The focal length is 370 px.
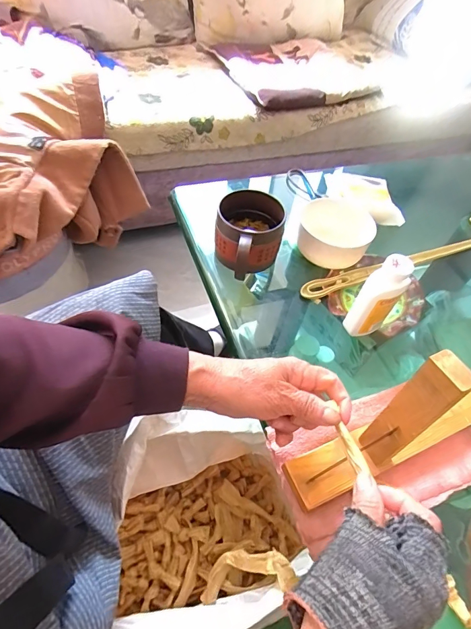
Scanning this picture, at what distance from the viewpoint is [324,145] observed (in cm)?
110.7

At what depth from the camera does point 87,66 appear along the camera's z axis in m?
0.998

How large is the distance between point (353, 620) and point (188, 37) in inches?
58.47

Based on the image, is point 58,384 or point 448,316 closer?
point 58,384

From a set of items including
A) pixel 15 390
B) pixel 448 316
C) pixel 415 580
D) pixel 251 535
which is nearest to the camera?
pixel 415 580

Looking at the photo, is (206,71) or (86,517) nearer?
(86,517)

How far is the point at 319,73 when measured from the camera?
118.7cm

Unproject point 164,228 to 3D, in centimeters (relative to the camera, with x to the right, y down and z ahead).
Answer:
(-22.6, -27.3, 119.3)

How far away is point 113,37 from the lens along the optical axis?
1.083 metres

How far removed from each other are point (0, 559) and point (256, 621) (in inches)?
12.16

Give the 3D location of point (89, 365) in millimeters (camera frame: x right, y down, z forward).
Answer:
(-115, 40, 295)

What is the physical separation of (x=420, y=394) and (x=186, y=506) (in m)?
0.542

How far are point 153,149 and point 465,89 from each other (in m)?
1.113

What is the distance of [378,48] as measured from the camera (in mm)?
1387

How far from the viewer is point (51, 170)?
2.360ft

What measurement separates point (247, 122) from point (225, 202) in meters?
0.572

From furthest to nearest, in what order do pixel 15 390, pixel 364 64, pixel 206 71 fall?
pixel 364 64 > pixel 206 71 > pixel 15 390

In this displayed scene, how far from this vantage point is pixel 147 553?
0.603m

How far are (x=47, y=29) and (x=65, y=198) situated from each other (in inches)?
22.19

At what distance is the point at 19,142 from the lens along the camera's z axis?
2.283 feet

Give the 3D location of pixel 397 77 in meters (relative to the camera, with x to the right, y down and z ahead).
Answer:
(0.565, -0.828, 1.307)

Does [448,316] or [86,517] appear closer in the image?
[86,517]

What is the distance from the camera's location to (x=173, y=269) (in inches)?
45.47
